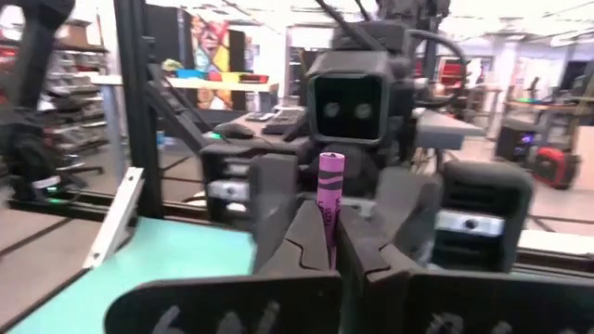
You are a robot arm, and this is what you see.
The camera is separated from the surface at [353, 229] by 83 mm.
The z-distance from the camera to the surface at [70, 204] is 524 mm.
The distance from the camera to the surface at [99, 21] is 3242 mm.
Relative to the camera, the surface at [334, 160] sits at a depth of 95 mm.
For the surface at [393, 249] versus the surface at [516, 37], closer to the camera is the surface at [393, 249].
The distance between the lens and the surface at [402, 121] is 184 mm.
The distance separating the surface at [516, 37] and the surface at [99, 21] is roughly 5489 mm.
